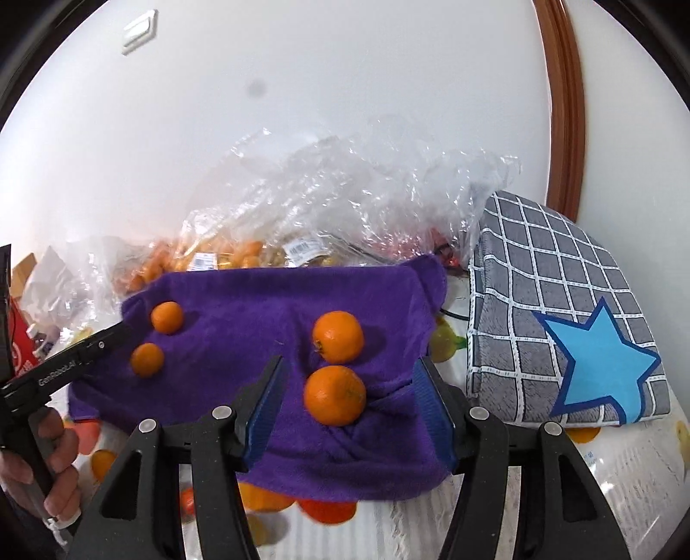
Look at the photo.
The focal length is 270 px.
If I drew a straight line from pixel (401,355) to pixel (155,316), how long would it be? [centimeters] 26.4
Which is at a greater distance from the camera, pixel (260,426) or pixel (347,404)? pixel (347,404)
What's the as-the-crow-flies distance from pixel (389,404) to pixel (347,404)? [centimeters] 3.1
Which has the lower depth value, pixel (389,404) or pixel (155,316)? pixel (389,404)
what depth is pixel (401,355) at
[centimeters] 21.0
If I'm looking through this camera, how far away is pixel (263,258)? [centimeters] 34.0
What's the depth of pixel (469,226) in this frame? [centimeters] 25.2
